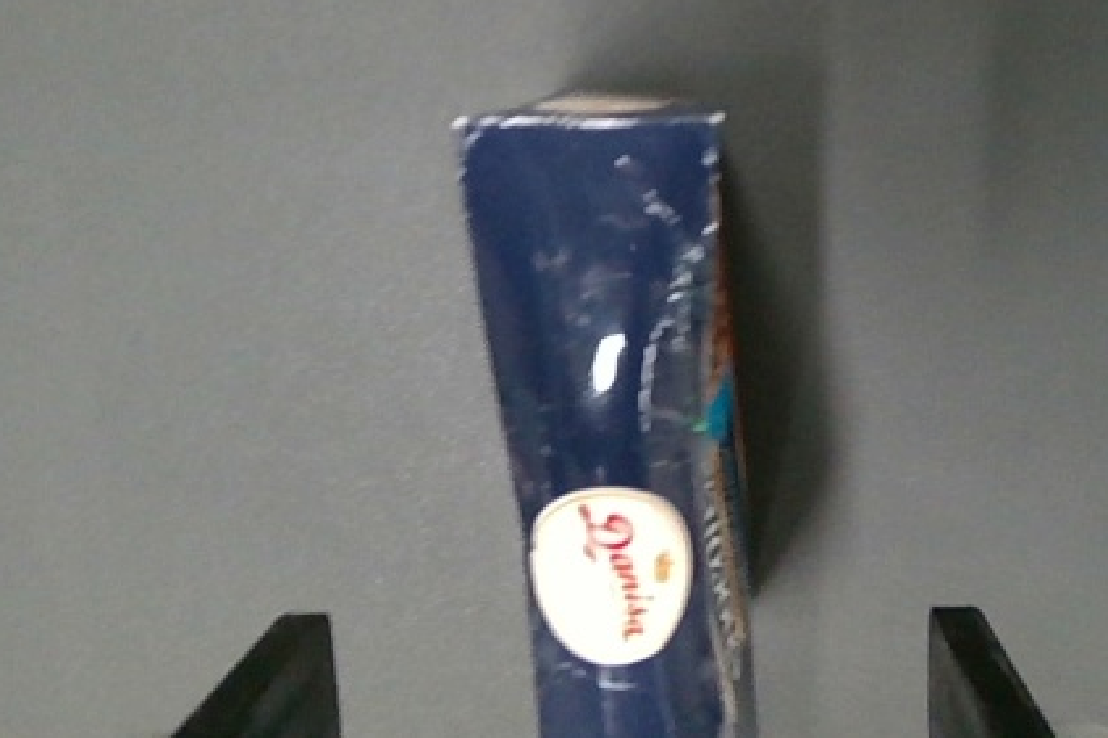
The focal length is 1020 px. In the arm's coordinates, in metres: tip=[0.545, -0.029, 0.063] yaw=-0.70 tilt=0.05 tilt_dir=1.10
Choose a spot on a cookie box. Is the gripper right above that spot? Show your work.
Cookie box: pixel (628, 508)
Where the gripper would land: (648, 468)
Offset right in the picture ≈ 0.003 m
Offset up in the picture ≈ 0.022 m (measured parallel to the ground, though from here the point appears below the landing spot)
Picture right, in the arm's axes = (cos(yaw), sin(yaw)) = (cos(-0.70), sin(-0.70)) = (0.765, -0.644)
Picture up, in the arm's axes = (-sin(yaw), cos(yaw)) = (0.644, 0.765)
Move = offset right · picture right + offset up · picture up = 0.003 · (0.765, -0.644) + 0.022 · (0.644, 0.765) = (0.016, 0.015) m
New position = tip + move = (0.545, -0.029) + (0.016, 0.015) = (0.561, -0.014) m
Length of the move = √(0.016² + 0.015²) = 0.022 m
Lined up (within 0.02 m)? 0.022 ≥ 0.02, so no
